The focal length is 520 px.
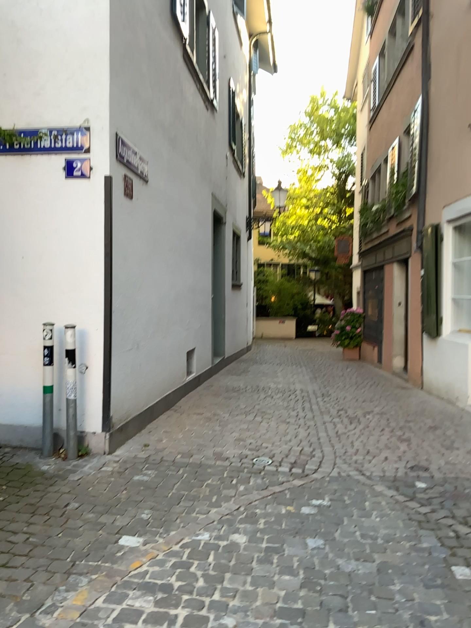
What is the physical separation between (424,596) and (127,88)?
4.18m

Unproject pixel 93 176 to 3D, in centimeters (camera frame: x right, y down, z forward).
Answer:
(-110, -102, 408)

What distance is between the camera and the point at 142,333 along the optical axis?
4.93 meters

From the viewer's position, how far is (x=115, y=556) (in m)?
2.54

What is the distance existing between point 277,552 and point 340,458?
1717 mm

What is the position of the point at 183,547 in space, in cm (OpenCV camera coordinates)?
(-26, 122, 265)

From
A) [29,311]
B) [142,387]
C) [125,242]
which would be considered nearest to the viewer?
[29,311]

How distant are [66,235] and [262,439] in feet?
8.00

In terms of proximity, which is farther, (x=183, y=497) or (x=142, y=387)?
(x=142, y=387)

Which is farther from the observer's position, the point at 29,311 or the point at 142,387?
the point at 142,387

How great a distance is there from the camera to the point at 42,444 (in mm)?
4102

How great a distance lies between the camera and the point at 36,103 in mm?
4148

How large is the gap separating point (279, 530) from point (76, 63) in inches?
145

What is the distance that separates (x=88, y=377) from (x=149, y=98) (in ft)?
8.87

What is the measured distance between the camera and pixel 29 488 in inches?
132

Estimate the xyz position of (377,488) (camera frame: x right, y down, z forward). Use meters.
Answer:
(0.97, 1.23, 3.55)

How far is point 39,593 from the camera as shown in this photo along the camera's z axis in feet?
7.29

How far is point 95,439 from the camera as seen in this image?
4055 millimetres

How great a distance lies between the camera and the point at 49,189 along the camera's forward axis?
414 cm

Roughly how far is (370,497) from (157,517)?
137 centimetres

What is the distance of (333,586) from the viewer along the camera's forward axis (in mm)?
2314

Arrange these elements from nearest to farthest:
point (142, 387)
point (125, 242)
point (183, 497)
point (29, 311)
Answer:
point (183, 497) < point (29, 311) < point (125, 242) < point (142, 387)

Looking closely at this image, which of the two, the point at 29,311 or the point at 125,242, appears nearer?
the point at 29,311
